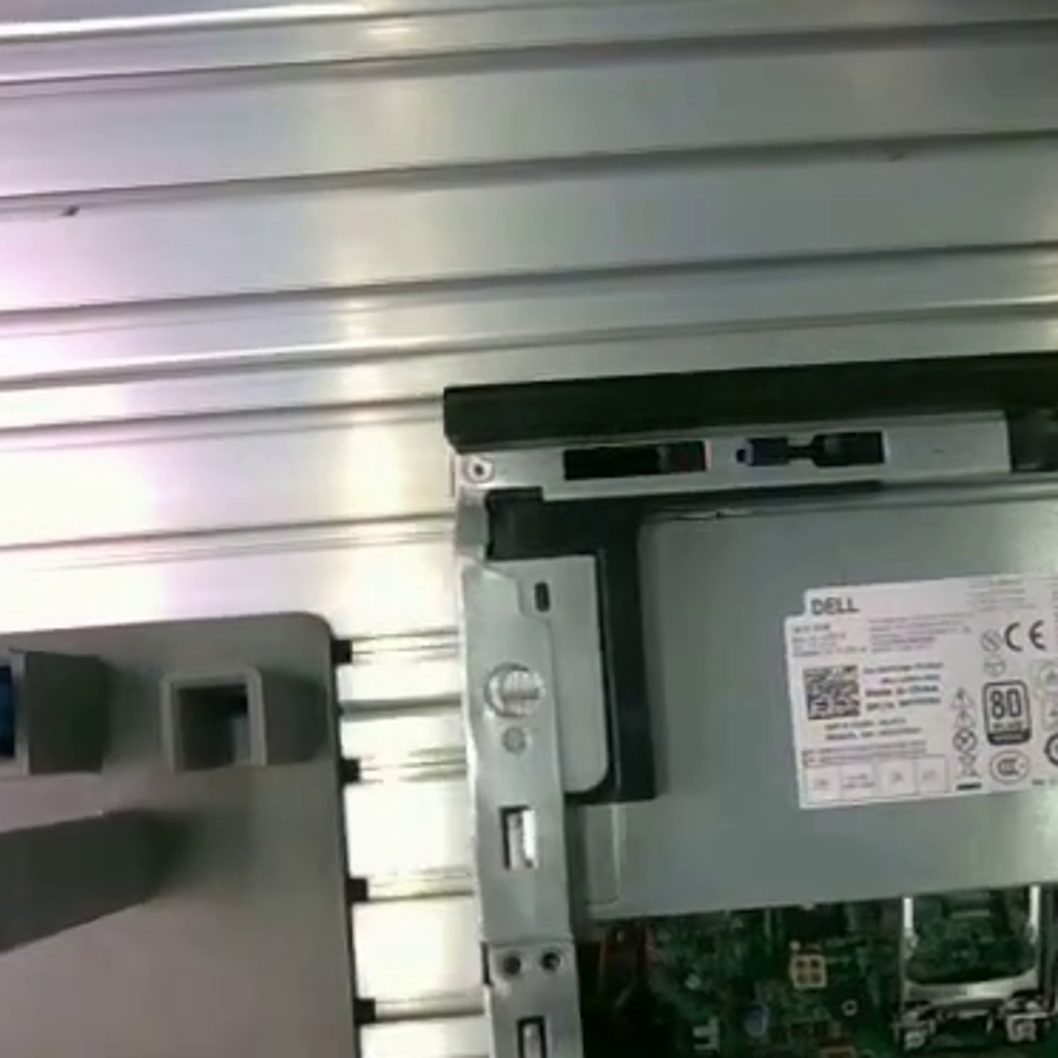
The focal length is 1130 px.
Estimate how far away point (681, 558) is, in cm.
22.0
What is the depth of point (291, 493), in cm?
37.9
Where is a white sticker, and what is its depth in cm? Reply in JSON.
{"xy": [1016, 681], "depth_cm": 22.1}
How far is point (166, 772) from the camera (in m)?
0.37
